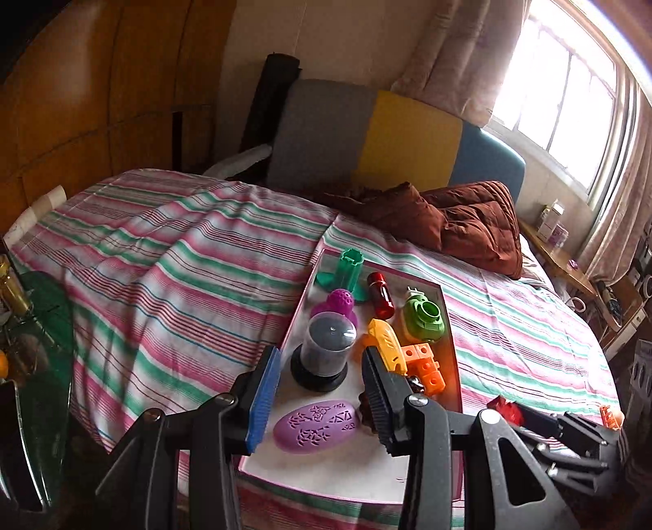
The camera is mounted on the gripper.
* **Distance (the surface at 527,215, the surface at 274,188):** 1.453 m
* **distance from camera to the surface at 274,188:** 1.052 m
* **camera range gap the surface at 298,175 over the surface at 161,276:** 0.717 m
